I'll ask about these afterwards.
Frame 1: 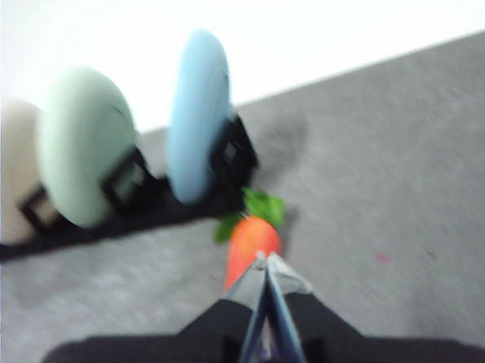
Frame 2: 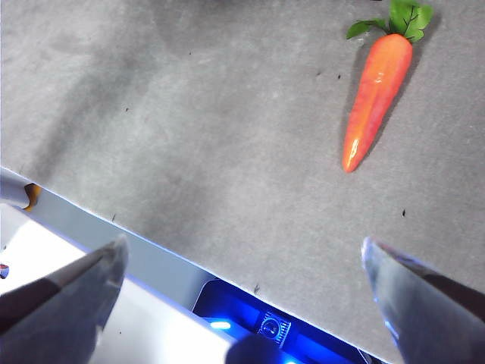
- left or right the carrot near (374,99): right
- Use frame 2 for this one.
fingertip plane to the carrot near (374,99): 221 mm
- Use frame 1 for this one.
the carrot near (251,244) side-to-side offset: left 13 mm
